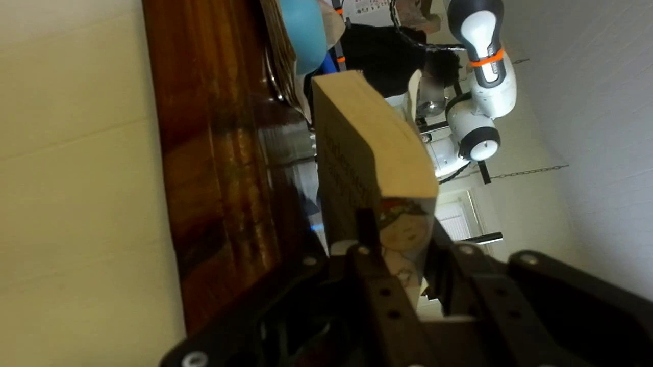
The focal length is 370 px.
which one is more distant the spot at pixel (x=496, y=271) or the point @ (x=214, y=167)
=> The point @ (x=214, y=167) is more distant.
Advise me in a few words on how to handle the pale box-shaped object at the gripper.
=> Grip its sides gently and evenly.
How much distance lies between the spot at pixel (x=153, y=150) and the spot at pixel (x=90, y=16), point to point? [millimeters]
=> 112 mm
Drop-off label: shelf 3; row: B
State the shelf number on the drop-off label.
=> The drop-off label gives shelf 3.
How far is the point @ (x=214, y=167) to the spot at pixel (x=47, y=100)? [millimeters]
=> approx 187 mm
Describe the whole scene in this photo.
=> A tilted view from a gripper shows its dark jaws around a pale, box-shaped object with a coloured picture on one end, beside a glossy reddish-brown wooden surface. Behind it are a light blue rounded item, some dark material and a white jointed robot arm with an orange band. Pale walls and a bright window or door fill the background.
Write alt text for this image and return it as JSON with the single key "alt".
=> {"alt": "Dark gripper jaws around a pale box-shaped object beside a glossy wooden surface, with a white robot arm in the background"}
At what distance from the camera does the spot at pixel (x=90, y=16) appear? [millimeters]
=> I'd estimate 267 mm.
